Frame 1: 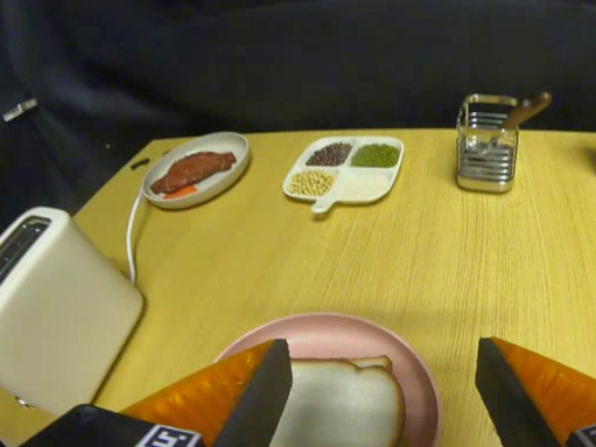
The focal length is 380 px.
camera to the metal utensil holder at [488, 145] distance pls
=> 0.394m
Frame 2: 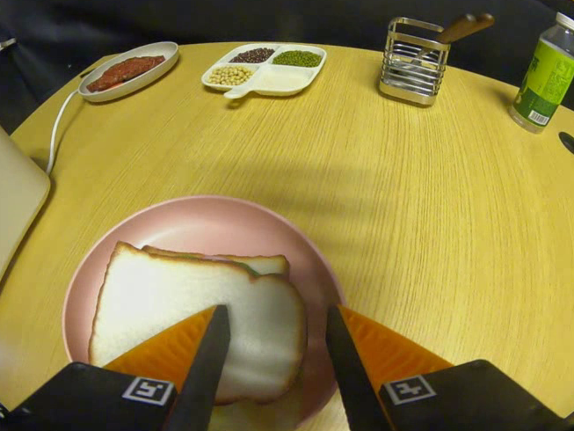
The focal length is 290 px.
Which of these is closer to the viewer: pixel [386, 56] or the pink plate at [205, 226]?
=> the pink plate at [205, 226]
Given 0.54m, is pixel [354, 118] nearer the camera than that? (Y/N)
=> Y
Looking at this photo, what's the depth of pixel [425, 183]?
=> 0.234m
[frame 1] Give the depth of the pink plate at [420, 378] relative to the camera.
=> 0.264m
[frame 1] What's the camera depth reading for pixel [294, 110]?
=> 0.707m
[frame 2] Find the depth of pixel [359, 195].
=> 0.233m
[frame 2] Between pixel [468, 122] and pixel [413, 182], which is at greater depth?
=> pixel [468, 122]
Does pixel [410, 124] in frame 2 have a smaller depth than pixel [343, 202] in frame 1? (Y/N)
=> Y
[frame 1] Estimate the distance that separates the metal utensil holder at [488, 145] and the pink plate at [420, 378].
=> 0.305m
